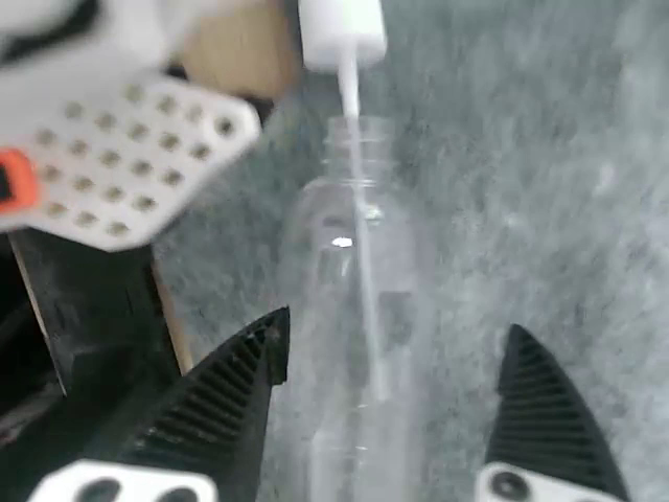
Q: How far is the point at <504, 179> from where the picture was taken? (Unit: centimetres)
A: Looks like 14.8 cm.
Q: How far do you reckon the point at <328, 89> is from the point at <341, 313>? (Unit: centimetres)
A: roughly 6.7 cm
Q: What's the depth of the point at <341, 313> in this frame? (Unit: centimetres)
A: The point at <341, 313> sits about 13.8 cm away.
Q: How far back from the lens is the point at <328, 89>? (Unit: centimetres)
A: Estimated at 14.1 cm.
